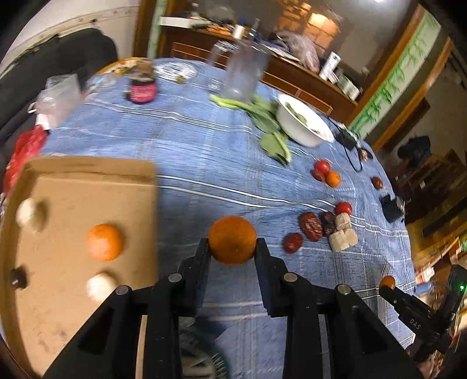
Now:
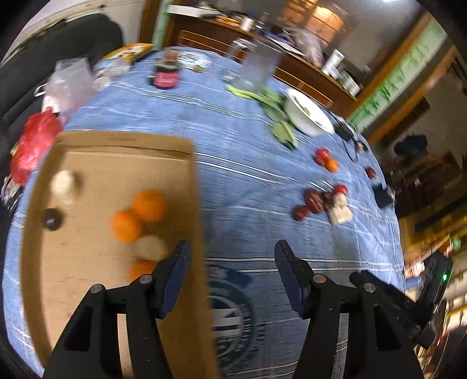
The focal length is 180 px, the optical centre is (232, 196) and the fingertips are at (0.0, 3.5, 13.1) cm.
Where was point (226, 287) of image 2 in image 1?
[194, 334]
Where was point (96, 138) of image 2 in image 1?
[58, 163]
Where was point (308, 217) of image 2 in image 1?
[304, 247]
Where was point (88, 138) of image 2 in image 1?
[51, 164]
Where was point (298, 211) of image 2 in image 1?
[290, 241]
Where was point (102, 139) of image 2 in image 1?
[63, 165]
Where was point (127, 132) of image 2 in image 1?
[87, 157]
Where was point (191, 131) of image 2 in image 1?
[160, 151]
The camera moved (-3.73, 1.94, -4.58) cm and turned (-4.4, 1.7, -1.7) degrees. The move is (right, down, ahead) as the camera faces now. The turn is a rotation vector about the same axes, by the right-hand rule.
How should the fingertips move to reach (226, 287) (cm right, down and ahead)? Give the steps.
Match in image 1: (194, 334)
Lens distortion: too large to triangulate
Depth ≈ 18.6 cm
Right of the camera ≈ -0.7 cm
Down from the camera ≈ 10.4 cm
From the fingertips = (right, down, depth) − fingertips = (-0.7, 10.4, 18.6) − (0.0, 3.5, 13.1) = (-0.7, 6.9, 5.5) cm
Is that point where the fingertips would close? no
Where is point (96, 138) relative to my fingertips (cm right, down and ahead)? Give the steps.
Match in image 1: (58, 163)
Lens distortion: too large to triangulate
Depth ≈ 17.2 cm
Right of the camera ≈ -17.4 cm
Down from the camera ≈ -7.5 cm
From the fingertips = (right, down, depth) − fingertips = (-17.4, -7.5, 17.2) − (0.0, 3.5, 13.1) = (-17.4, -11.0, 4.1) cm
Is that point where the fingertips would close? no
